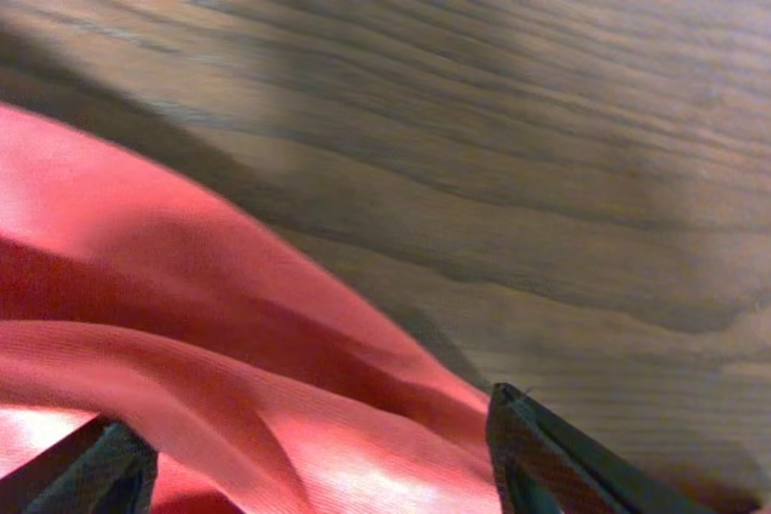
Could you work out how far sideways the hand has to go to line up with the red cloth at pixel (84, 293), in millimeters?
61 millimeters to the left
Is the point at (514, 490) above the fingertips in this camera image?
No
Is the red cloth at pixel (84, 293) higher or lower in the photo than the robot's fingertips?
Higher
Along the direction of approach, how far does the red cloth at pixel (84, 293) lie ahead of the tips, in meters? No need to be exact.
About 0.03 meters
